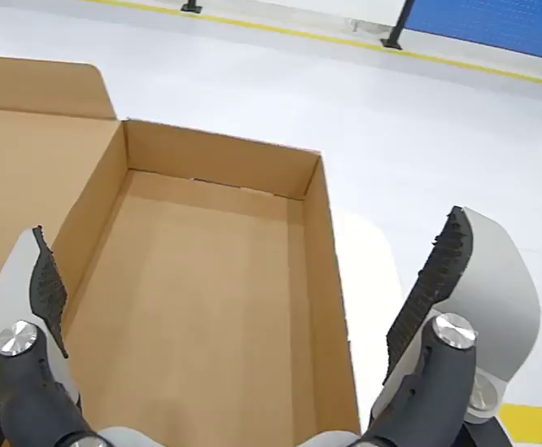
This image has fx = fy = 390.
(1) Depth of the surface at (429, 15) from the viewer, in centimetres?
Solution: 286.8 centimetres.
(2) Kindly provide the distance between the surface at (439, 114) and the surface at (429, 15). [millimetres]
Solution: 1082 millimetres.
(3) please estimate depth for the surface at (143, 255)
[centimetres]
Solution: 35.4 centimetres.
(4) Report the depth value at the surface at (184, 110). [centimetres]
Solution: 181.0 centimetres.
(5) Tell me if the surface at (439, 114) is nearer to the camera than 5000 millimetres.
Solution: Yes.
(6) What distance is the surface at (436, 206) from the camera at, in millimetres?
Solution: 1705 millimetres.
